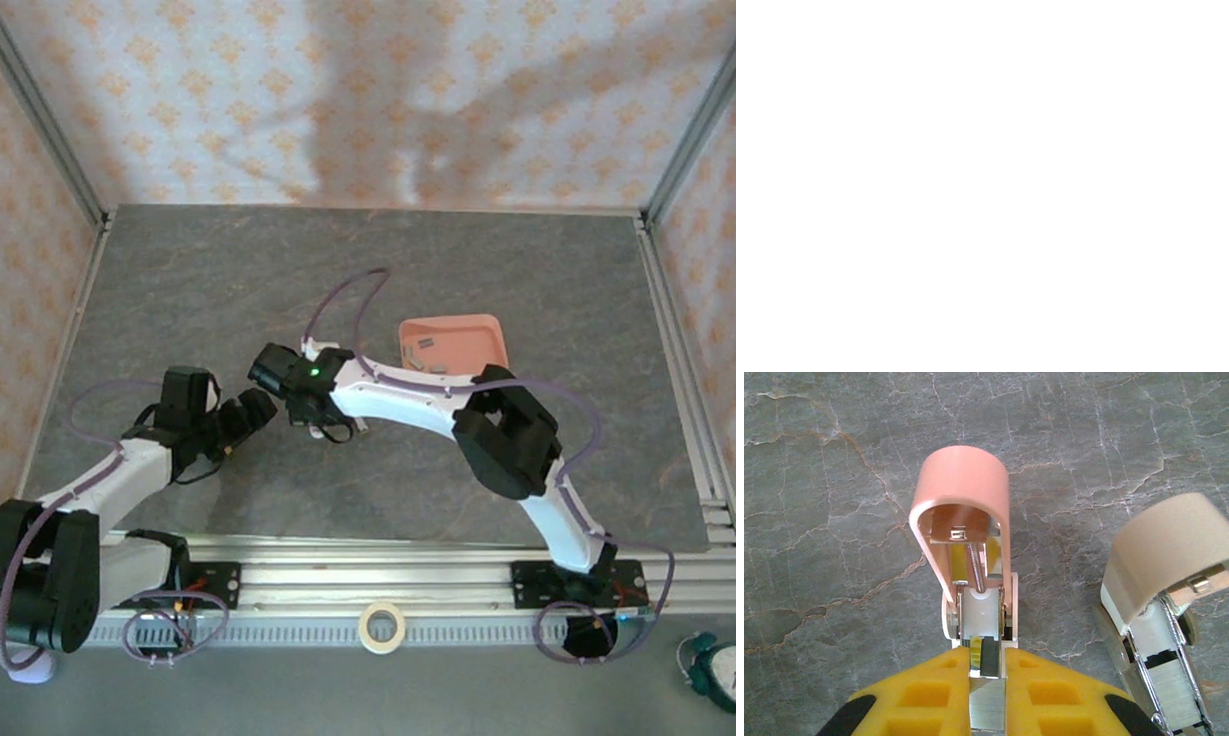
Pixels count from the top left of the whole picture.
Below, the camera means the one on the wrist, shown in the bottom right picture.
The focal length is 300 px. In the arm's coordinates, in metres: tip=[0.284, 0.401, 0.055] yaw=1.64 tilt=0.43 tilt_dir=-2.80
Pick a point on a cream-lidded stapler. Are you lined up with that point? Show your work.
Cream-lidded stapler: at (1168, 562)
Going straight down, the gripper lands at: (994, 649)
Offset right in the picture ≈ 0.037 m
Offset up in the picture ≈ 0.034 m
Picture right, in the arm's axes = (cos(yaw), sin(yaw)) = (cos(1.64), sin(1.64)) = (-0.069, 0.998)
Picture up, in the arm's axes = (-sin(yaw), cos(yaw)) = (-0.998, -0.069)
Move = offset right · picture right + offset up · picture up = 0.037 · (-0.069, 0.998) + 0.034 · (-0.998, -0.069) = (-0.036, 0.035) m
Goal = tip + move = (0.284, 0.401) + (-0.036, 0.035) = (0.248, 0.436) m
Length of the move = √((-0.036)² + 0.035²) = 0.050 m
Lined up (within 0.02 m)? 0.050 ≥ 0.02, so no
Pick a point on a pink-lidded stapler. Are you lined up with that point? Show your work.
Pink-lidded stapler: at (964, 523)
Going straight down, the gripper lands at: (994, 649)
Offset right in the picture ≈ -0.003 m
Offset up in the picture ≈ 0.042 m
Picture right, in the arm's axes = (cos(yaw), sin(yaw)) = (cos(1.64), sin(1.64)) = (-0.069, 0.998)
Picture up, in the arm's axes = (-sin(yaw), cos(yaw)) = (-0.998, -0.069)
Move = offset right · picture right + offset up · picture up = -0.003 · (-0.069, 0.998) + 0.042 · (-0.998, -0.069) = (-0.042, -0.006) m
Goal = tip + move = (0.284, 0.401) + (-0.042, -0.006) = (0.242, 0.395) m
Length of the move = √((-0.042)² + (-0.006)²) = 0.042 m
Lined up (within 0.02 m)? 0.042 ≥ 0.02, so no
